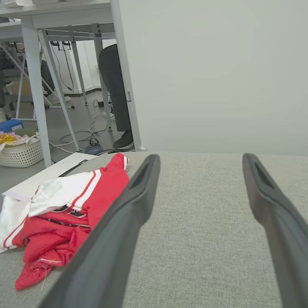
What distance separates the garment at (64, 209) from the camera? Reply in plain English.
It's roughly 12.0 inches from the lens.
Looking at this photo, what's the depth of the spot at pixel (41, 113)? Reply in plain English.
Approximately 42.8 inches.
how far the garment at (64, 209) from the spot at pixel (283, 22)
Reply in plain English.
That's roughly 25.2 inches.
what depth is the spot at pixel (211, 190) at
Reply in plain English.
Its depth is about 13.5 inches.
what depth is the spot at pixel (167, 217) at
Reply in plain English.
Estimated at 12.1 inches.
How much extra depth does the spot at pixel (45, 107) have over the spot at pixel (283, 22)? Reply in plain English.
83.4 inches behind.
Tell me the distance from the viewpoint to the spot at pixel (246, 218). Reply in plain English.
Somewhere near 10.8 inches.
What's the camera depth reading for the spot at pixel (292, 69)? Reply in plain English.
Estimated at 20.3 inches.
